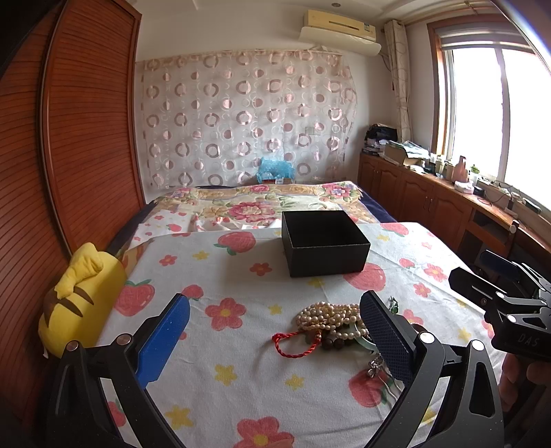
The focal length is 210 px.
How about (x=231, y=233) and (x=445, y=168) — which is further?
(x=445, y=168)

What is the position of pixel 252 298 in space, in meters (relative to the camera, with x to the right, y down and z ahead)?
(-0.032, 0.091, 0.290)

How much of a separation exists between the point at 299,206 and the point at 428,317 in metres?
1.071

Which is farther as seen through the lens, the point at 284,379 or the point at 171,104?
the point at 171,104

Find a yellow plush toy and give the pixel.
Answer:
(79, 300)

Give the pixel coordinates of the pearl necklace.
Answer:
[327,312]

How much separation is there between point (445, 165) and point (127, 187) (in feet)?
7.805

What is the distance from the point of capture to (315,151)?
2.091 m

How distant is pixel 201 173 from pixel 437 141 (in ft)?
7.827

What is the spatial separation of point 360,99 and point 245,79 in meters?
1.241

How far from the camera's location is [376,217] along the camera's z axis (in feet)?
3.810

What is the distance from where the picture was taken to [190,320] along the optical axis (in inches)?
9.80

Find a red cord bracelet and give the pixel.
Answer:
(293,345)

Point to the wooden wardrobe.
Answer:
(69, 138)

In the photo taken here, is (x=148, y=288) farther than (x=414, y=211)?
No

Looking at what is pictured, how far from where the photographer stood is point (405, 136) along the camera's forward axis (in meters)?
1.719

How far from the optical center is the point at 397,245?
0.407 m

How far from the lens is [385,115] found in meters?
1.945

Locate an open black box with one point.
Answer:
(324, 241)

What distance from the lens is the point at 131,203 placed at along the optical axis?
1.041 meters

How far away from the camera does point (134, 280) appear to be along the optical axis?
0.998 ft

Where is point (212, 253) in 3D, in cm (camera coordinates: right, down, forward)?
(-11.5, 3.6, 38.0)
